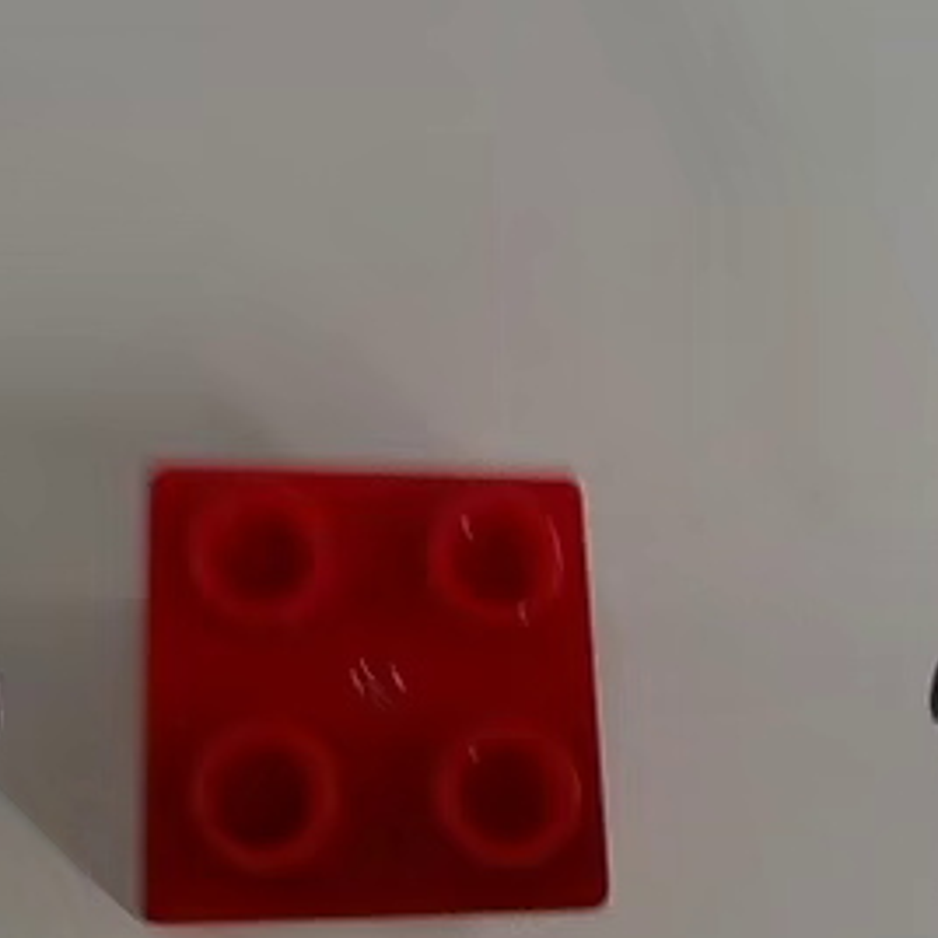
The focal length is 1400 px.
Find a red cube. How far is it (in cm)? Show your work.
Location: (372, 691)
Edge pixels: (141, 694), (596, 694)
Apparent size = 596 - 141 = 455 px
Physical size ~ 3.3 cm
Depth = focal length * physical size / apparent size = 1400 * 3.3 / 455 = 10.2 cm
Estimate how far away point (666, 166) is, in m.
0.15
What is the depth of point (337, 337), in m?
0.14
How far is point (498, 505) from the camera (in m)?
0.10
